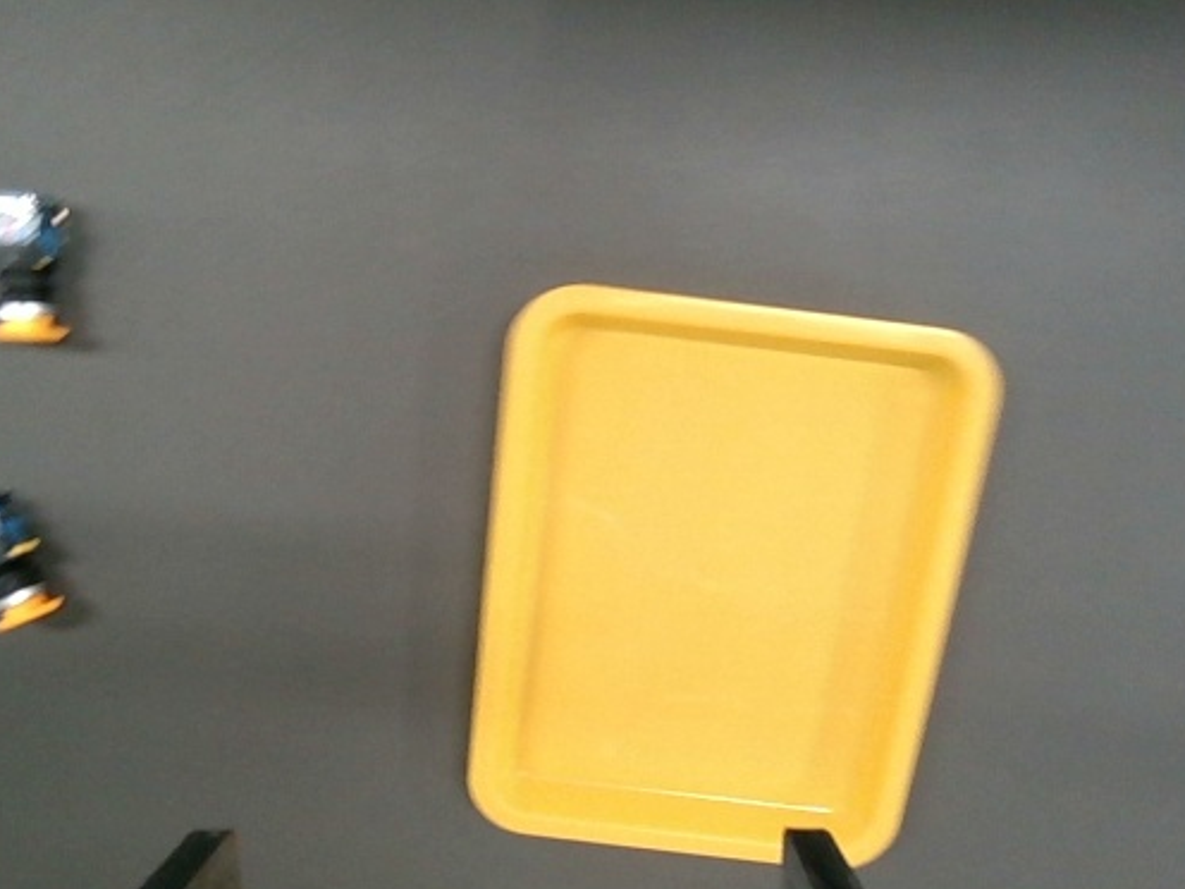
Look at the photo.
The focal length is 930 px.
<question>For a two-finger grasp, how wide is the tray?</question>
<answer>~26.6 centimeters</answer>
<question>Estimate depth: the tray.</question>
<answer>~54.1 centimeters</answer>
